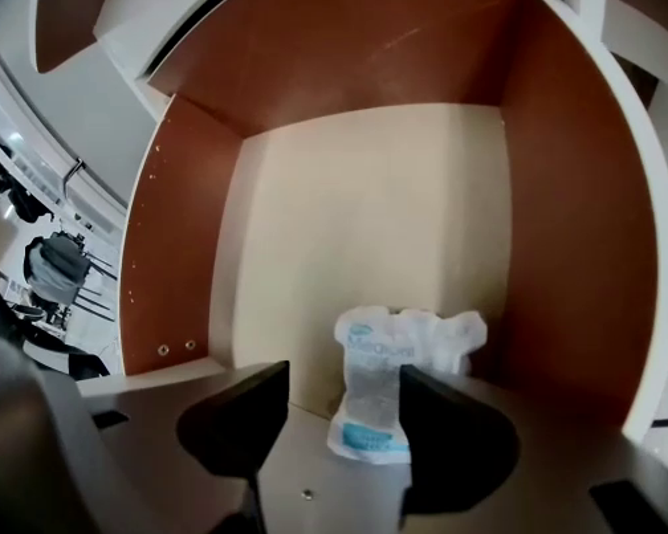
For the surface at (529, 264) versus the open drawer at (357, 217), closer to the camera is the surface at (529, 264).
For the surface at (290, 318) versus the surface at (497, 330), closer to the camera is the surface at (497, 330).
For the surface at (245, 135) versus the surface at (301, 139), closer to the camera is the surface at (301, 139).
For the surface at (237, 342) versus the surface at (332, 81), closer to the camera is the surface at (332, 81).
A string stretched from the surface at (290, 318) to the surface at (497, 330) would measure 15.3 centimeters.
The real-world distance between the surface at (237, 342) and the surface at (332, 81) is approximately 25.7 centimeters.
